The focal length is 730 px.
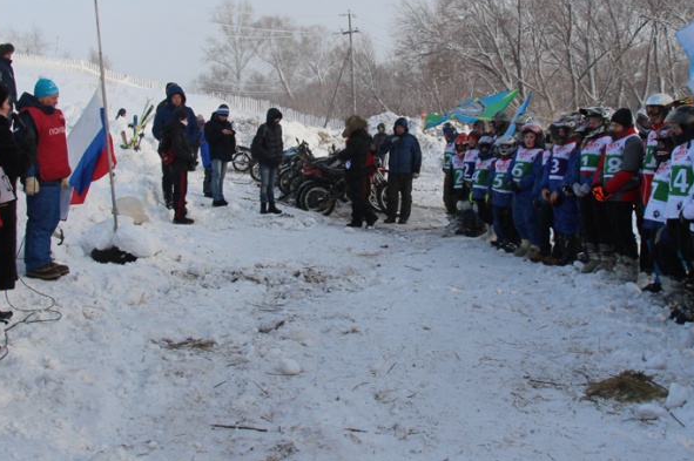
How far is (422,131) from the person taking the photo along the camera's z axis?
3816 centimetres

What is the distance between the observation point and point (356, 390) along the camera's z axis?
5.02 m

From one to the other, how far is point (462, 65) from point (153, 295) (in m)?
36.8

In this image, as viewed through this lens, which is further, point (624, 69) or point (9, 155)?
point (624, 69)

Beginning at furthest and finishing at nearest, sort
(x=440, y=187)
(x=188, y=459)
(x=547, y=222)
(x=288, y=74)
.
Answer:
(x=288, y=74) > (x=440, y=187) > (x=547, y=222) > (x=188, y=459)

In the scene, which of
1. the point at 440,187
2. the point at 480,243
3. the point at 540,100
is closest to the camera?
the point at 480,243

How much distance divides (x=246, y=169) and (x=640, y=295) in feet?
48.2

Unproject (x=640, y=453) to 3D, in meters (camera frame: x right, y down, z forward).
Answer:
(1.61, 1.22, 3.99)

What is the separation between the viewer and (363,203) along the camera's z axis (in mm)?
12503

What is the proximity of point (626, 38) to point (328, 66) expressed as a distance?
3822 cm

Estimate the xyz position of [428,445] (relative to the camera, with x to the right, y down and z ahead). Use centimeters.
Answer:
(46, 121, 417)

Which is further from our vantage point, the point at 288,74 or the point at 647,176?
the point at 288,74

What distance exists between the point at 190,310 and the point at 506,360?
9.67 ft

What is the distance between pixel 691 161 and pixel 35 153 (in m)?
5.95

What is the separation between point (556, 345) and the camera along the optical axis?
5.94 m

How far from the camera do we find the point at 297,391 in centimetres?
499

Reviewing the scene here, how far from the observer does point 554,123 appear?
888 cm

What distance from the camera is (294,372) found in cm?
532

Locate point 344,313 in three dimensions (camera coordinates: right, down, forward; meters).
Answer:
(-0.01, 0.78, 6.96)

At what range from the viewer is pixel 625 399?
15.5ft

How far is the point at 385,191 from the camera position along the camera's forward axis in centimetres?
1392

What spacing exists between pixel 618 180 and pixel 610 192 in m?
0.17

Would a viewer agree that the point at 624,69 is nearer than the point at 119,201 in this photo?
No
